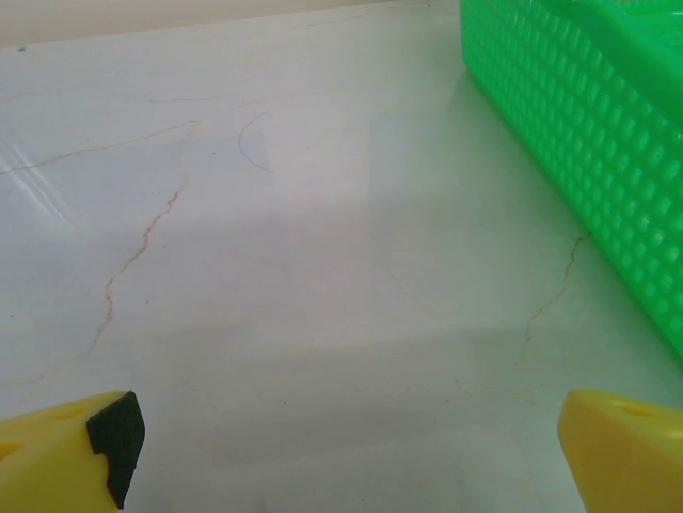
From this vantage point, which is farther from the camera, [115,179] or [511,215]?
[115,179]

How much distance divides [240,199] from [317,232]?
50 millimetres

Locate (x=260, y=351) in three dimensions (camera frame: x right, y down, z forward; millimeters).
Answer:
(-33, 38, 169)

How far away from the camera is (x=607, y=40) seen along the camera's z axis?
13.4 cm

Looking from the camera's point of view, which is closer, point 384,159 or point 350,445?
point 350,445

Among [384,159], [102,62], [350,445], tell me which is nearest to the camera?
[350,445]

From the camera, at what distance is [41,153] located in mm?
262

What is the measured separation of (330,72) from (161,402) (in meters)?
0.24

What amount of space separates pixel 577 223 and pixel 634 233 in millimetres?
43

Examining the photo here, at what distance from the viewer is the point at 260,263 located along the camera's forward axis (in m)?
0.20

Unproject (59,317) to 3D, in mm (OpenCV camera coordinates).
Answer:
(-126, 28, 185)

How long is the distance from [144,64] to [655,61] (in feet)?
1.10

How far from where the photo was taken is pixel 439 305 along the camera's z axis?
178mm

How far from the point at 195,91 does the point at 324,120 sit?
104mm

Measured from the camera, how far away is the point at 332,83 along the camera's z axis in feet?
0.95

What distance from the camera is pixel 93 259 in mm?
205

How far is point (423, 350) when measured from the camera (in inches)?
6.51

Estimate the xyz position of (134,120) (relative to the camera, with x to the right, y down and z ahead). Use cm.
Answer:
(-13.8, -9.1, 27.8)

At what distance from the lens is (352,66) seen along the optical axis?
303 millimetres

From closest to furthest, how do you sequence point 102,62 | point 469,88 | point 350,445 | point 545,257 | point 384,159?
point 350,445
point 545,257
point 384,159
point 469,88
point 102,62

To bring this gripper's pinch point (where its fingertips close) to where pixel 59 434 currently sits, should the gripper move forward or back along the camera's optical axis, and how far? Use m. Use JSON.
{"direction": "back", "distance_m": 0.022}

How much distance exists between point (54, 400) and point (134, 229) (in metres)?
0.09

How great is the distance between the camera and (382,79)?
0.29 metres

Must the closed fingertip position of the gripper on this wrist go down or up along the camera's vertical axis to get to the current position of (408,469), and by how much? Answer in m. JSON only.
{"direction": "down", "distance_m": 0.037}

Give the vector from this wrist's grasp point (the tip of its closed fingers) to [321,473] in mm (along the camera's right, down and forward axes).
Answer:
(-8, 39, 47)

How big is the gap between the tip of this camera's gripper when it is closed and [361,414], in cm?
6.3

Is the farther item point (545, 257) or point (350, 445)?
point (545, 257)
